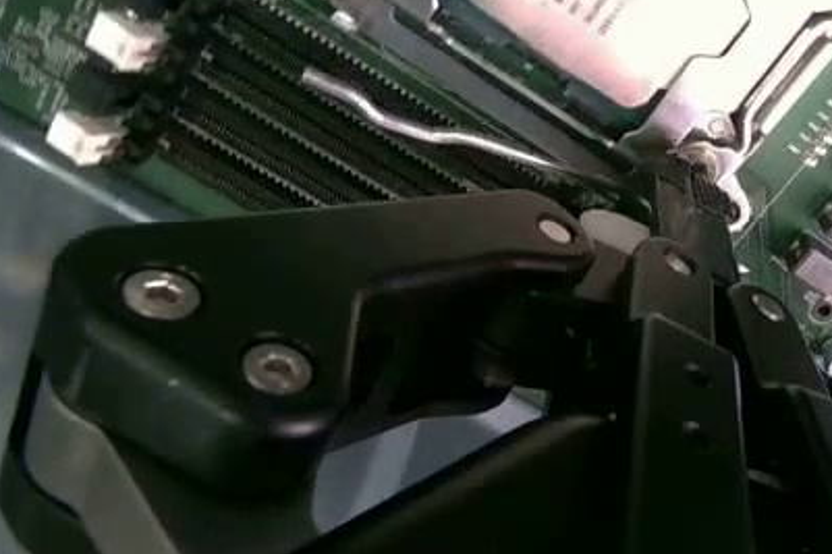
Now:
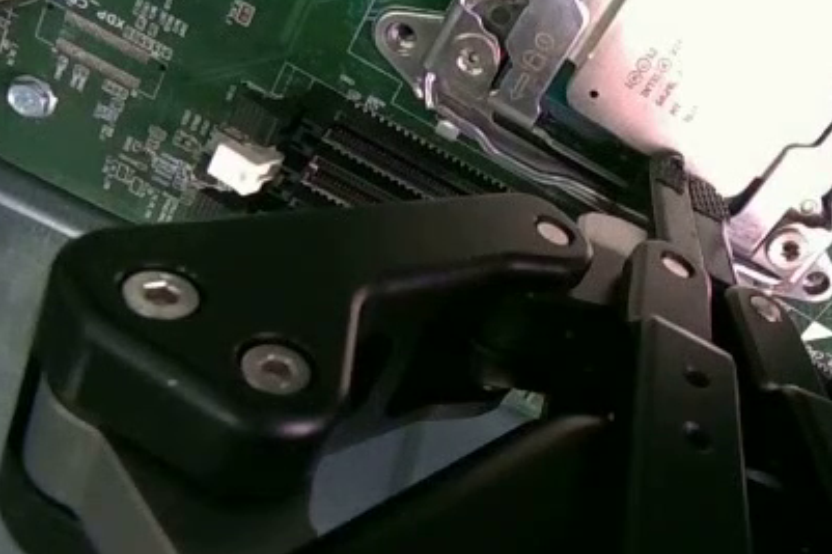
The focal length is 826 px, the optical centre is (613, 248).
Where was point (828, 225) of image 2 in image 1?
[737, 146]
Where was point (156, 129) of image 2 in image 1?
[48, 12]
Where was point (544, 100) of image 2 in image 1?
out of view
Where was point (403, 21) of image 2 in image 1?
out of view
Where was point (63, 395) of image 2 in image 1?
on the gripper
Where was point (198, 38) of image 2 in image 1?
out of view
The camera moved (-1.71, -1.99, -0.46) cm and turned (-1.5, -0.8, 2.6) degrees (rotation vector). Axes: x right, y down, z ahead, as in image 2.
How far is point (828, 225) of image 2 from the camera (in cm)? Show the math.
Same point in image 1: (737, 146)
Lens distortion: small
Corrected for the turn = (737, 146) rotated by (1.5, 0.8, -2.6) degrees = (744, 118)
Parallax in y = 118 − 225 = -107 px
Pixels from centre = 118 − 248 = -130 px
Depth = (focal length × move down − pixels from centre × move ahead) / parallax = (826 × (-1.99) − (-130) × (-0.46)) / (-107) = (-1643.74 − 59.8) / (-107) = -1703.54 / (-107) = 15.9 cm
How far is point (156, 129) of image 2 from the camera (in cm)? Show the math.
Same point in image 1: (48, 12)
Lens distortion: small
Corrected for the turn = (48, 12) rotated by (1.5, 0.8, -2.6) degrees = (50, 16)
Parallax in y = 16 − 129 = -113 px
Pixels from centre = 16 − 248 = -232 px
Depth = (focal length × move down − pixels from centre × move ahead) / parallax = (826 × (-1.99) − (-232) × (-0.46)) / (-113) = (-1643.74 − 106.72) / (-113) = -1750.46 / (-113) = 15.5 cm
